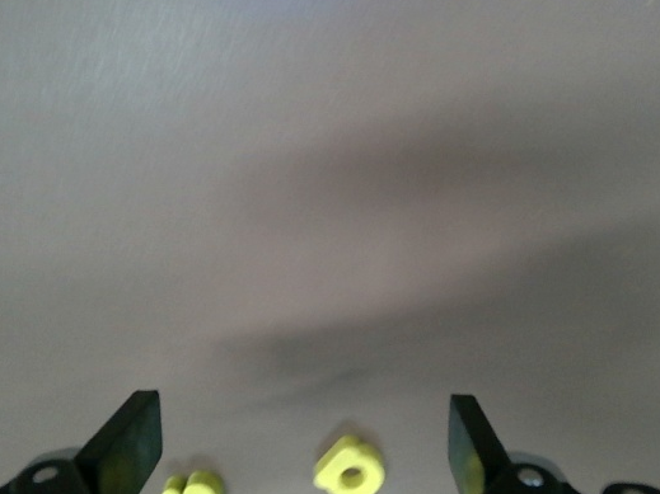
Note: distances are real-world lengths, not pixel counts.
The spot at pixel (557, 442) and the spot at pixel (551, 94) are 0.14 meters apart.
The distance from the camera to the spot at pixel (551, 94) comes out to 0.17 meters.
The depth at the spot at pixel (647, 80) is 0.16 meters.
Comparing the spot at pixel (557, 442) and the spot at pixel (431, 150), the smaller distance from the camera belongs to the spot at pixel (431, 150).
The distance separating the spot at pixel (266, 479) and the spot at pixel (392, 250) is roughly 0.12 meters.
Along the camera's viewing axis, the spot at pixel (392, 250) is 0.19 meters out.
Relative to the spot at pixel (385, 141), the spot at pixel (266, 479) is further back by 0.04 meters.
